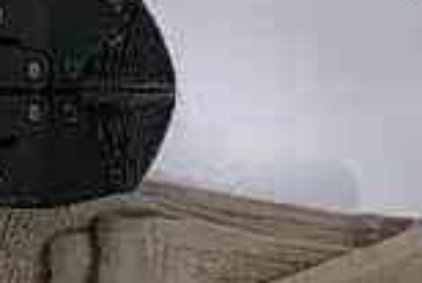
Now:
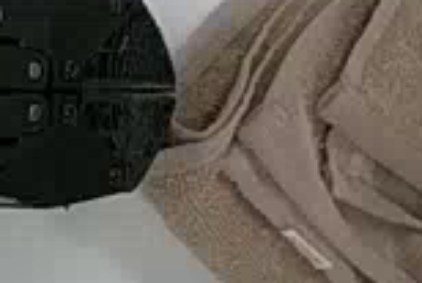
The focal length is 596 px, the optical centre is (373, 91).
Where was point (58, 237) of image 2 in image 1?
out of view
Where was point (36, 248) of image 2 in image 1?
out of view
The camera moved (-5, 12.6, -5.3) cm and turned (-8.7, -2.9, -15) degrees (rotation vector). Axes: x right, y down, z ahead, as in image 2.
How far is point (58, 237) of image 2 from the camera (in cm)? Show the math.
Match in image 1: out of view, so can't triangulate
Estimated depth: about 20.1 cm
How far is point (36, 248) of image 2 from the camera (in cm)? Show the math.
Match in image 1: out of view, so can't triangulate
Estimated depth: about 19.5 cm
